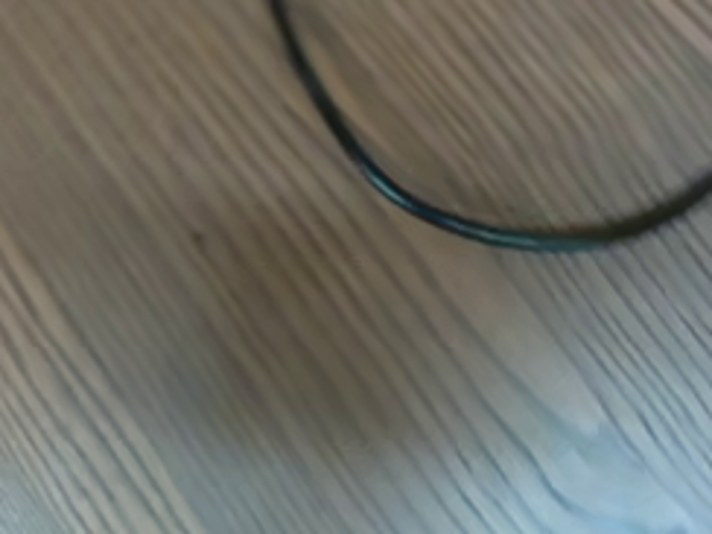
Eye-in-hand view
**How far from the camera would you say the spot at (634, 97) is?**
0.31 m

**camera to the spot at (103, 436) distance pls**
0.30 m

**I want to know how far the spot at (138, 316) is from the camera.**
0.31 m

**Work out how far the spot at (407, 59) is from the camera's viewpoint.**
0.31 m

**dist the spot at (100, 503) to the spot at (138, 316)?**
0.06 m

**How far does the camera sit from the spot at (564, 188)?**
0.30 m

